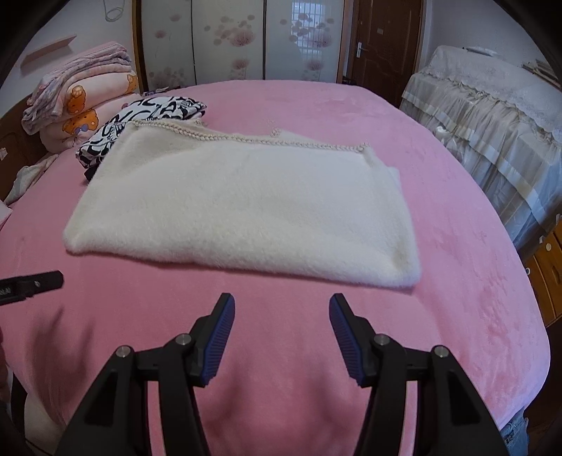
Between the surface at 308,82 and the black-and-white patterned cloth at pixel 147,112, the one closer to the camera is the black-and-white patterned cloth at pixel 147,112.
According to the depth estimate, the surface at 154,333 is 6.5 inches from the camera.
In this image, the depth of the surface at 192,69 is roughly 59.8 inches.
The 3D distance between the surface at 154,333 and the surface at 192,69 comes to 94.2 inches.
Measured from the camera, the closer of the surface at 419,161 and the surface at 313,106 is the surface at 419,161.
